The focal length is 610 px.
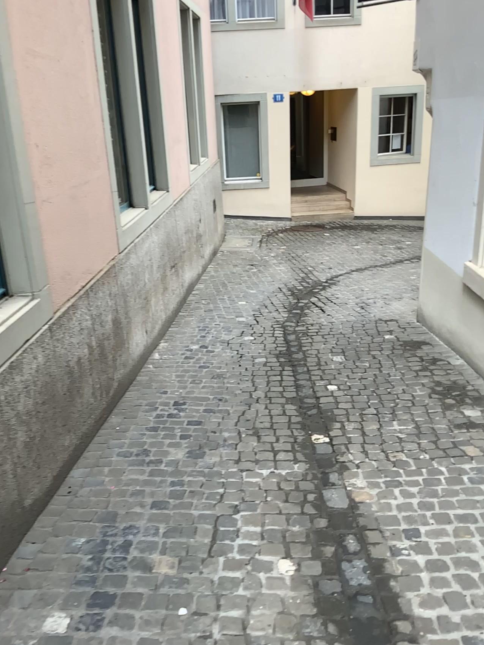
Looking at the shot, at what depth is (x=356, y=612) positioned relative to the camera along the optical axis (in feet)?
7.39

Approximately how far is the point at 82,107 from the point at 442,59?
258 cm

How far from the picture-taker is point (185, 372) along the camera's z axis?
475cm

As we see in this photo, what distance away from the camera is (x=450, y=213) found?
456 centimetres

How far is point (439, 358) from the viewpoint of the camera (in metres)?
4.83

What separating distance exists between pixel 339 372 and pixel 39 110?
9.04ft

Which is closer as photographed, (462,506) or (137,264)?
(462,506)

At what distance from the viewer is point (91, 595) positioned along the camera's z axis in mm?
2348

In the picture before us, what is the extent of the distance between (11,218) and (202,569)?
180 centimetres

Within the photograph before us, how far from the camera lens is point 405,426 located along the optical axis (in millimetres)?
3683

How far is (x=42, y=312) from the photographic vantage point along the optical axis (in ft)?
9.69

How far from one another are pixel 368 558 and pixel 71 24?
3.14m

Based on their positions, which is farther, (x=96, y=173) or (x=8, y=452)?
(x=96, y=173)

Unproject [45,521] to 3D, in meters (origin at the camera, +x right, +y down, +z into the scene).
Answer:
(-0.91, 0.92, 2.82)

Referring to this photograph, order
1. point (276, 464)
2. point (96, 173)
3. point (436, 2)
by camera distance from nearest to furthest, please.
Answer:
point (276, 464) → point (96, 173) → point (436, 2)

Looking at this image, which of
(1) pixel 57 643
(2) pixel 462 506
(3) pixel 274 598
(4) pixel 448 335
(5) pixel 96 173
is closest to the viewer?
(1) pixel 57 643

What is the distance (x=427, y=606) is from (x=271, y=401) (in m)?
2.05

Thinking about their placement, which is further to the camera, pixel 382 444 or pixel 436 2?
pixel 436 2

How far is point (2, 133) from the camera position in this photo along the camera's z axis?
9.05 feet

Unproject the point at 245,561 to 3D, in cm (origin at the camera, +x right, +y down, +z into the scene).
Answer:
(1, 99, 255)

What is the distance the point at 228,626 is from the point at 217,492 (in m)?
0.91

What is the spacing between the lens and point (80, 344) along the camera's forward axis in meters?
3.54

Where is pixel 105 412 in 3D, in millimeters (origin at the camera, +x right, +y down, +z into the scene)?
(-896, 593, 3996)
